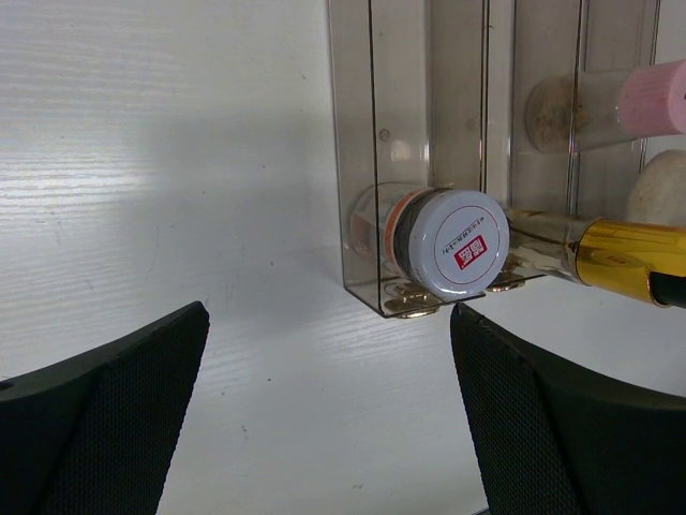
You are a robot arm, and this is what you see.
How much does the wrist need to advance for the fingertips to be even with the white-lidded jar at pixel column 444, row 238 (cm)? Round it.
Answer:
7 cm.
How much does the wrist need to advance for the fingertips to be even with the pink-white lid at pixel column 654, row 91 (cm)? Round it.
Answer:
17 cm.
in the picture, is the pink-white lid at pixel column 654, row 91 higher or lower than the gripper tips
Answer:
The pink-white lid at pixel column 654, row 91 is higher in the picture.
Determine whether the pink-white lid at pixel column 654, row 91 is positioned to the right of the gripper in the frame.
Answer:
yes
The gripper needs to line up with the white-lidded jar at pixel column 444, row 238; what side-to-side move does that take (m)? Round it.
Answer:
Something like 0.06 m to the right.
